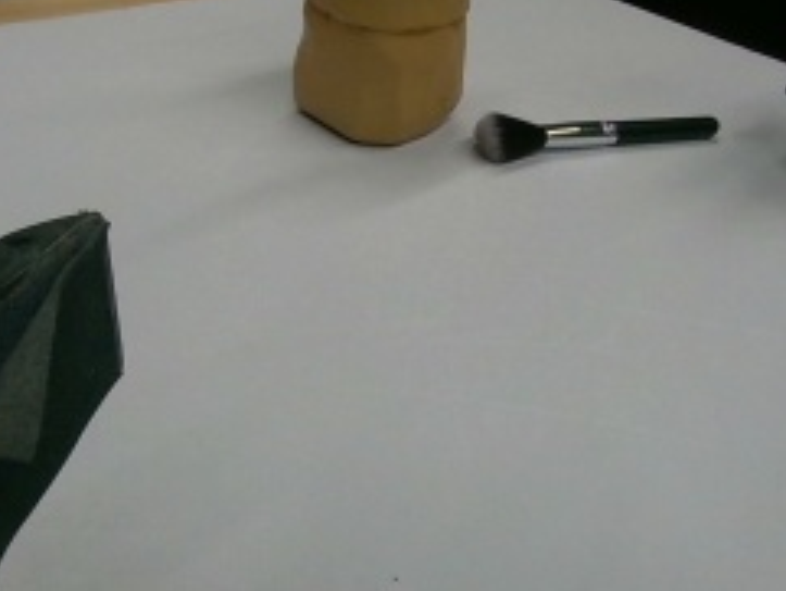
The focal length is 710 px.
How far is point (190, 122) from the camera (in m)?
0.33
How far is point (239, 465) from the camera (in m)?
0.18
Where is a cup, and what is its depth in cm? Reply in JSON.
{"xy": [379, 50], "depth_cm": 30.6}
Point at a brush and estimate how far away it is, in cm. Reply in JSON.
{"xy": [510, 138], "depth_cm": 33.5}
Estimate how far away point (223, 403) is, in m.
0.20
